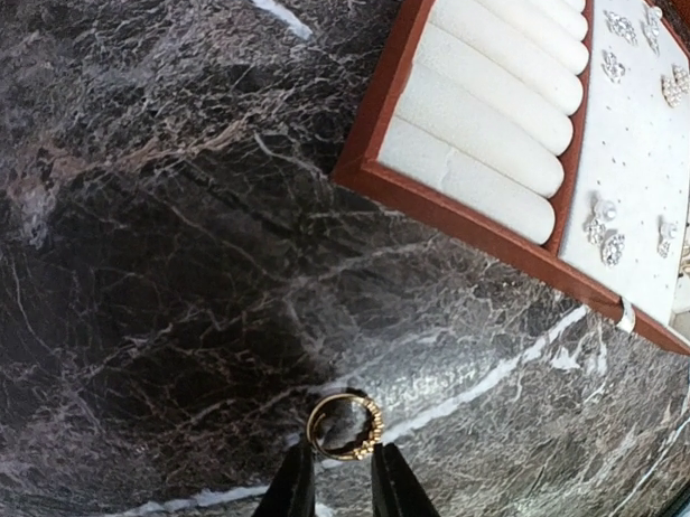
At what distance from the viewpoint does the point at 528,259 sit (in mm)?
104

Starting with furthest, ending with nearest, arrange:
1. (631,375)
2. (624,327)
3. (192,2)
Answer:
(631,375), (624,327), (192,2)

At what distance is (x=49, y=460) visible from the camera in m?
0.081

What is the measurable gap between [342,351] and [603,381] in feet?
0.430

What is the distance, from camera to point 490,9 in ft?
0.293

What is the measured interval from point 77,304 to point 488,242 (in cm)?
11.3

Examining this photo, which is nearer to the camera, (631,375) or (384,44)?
(384,44)

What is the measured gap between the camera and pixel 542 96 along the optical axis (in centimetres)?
9.7

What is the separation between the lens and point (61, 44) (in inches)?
2.96

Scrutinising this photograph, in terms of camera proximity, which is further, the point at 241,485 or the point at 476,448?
the point at 476,448

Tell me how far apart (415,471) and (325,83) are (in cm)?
12.6

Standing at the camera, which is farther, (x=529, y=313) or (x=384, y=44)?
(x=529, y=313)

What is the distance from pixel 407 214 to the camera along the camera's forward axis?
0.106 m

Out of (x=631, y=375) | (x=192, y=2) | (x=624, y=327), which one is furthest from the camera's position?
(x=631, y=375)

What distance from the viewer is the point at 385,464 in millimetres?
78

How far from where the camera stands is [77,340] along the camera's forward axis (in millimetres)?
83

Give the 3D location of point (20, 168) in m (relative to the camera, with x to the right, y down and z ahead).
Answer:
(-0.087, -0.024, 0.075)

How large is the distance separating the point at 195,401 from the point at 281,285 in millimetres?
40

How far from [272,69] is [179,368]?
0.275 feet

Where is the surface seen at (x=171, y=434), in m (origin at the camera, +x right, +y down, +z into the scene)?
(-0.048, 0.049, 0.092)

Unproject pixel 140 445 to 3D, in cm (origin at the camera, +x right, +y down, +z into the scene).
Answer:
(-5.8, 5.3, 9.0)

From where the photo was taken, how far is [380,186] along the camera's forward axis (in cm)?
8.7

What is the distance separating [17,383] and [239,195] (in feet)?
0.282
